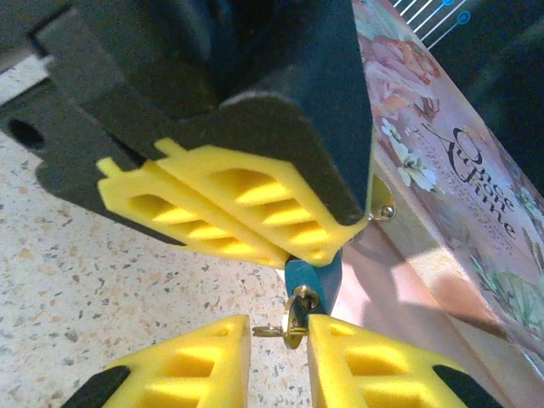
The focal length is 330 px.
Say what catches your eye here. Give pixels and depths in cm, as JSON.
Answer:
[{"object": "tiny brass-coloured metal key", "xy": [293, 323], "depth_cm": 9.1}, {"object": "padlock", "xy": [309, 276], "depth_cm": 9.3}]

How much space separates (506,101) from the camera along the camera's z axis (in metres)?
0.488

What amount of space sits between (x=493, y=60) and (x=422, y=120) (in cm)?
43.5

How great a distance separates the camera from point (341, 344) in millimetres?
72

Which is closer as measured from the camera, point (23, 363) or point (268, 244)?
point (268, 244)

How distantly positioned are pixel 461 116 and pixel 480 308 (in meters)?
0.147

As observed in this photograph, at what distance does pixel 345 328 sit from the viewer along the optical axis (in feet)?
0.262

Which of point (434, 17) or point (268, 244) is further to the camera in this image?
point (434, 17)

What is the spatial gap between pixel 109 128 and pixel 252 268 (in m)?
0.136

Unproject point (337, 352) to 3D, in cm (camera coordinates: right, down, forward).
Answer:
(1.3, 3.0, 6.9)

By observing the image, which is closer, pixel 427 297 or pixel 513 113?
pixel 427 297

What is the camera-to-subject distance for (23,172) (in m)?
0.130

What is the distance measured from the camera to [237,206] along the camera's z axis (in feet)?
0.206

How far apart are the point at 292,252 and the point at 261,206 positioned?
24mm

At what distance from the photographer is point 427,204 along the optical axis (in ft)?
0.420

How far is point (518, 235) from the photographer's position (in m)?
0.170

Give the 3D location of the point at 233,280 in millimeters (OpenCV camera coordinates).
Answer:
(-19, 35, 162)

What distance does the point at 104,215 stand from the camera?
7.0 cm
